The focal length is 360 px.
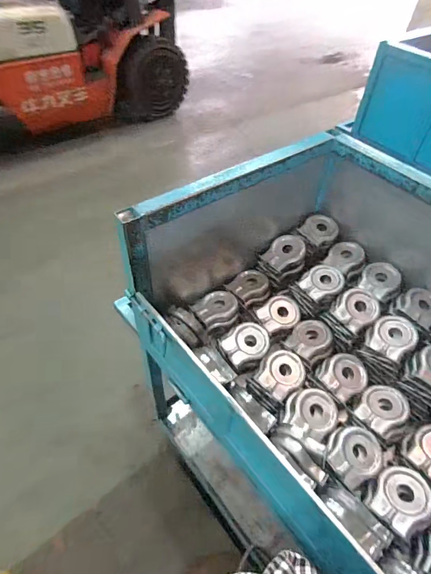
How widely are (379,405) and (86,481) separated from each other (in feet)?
4.764

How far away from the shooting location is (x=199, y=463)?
4.198ft

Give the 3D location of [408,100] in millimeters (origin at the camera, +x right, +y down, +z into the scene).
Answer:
(838, -813, 1582)

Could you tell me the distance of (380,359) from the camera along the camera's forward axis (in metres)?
0.845

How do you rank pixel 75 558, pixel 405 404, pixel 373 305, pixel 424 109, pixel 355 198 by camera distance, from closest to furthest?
1. pixel 405 404
2. pixel 373 305
3. pixel 355 198
4. pixel 75 558
5. pixel 424 109

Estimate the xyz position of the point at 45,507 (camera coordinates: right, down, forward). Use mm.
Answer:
(-745, 966, 1589)

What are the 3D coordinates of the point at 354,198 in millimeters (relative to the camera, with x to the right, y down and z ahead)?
(384, -244, 1001)

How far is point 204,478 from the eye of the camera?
1254 mm

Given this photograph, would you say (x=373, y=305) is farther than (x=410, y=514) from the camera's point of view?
Yes

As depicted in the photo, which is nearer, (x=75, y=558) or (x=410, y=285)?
(x=410, y=285)

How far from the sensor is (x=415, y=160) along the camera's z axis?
1.646 metres

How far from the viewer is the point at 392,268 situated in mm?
976

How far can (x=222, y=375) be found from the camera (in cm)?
79.9

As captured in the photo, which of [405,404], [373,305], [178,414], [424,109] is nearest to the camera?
[405,404]

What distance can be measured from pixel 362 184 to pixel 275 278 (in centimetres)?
33.3

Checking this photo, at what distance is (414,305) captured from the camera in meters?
0.899

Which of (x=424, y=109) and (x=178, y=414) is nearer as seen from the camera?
(x=178, y=414)

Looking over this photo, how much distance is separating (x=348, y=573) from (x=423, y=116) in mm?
1684

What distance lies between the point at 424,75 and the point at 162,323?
155.3cm

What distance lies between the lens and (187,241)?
864mm

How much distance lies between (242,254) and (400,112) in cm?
116.1

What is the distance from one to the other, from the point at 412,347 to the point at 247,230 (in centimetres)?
50.8

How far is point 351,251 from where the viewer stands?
1.028 meters
